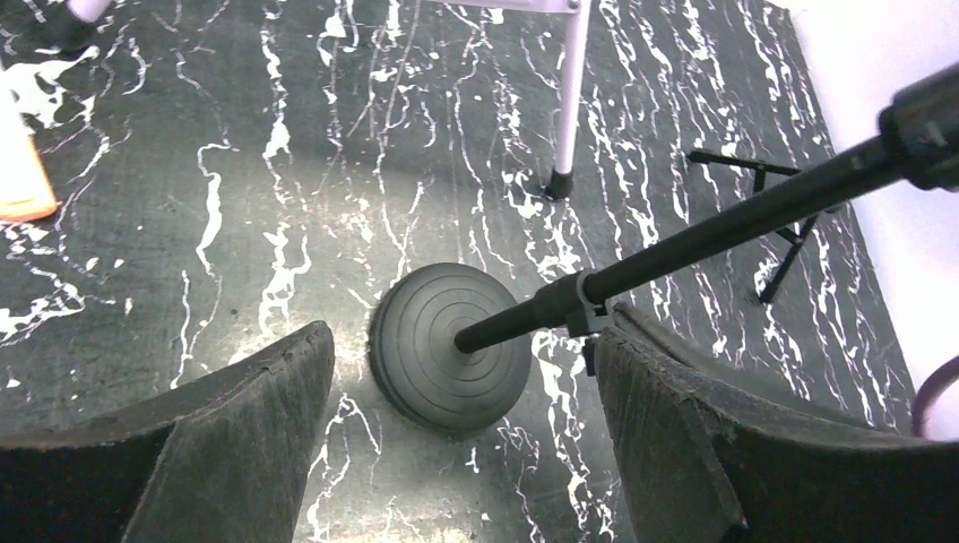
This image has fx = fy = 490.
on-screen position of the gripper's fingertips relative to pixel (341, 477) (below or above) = above
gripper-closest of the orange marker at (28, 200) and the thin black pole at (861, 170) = thin black pole
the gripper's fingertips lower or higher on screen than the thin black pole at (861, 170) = lower
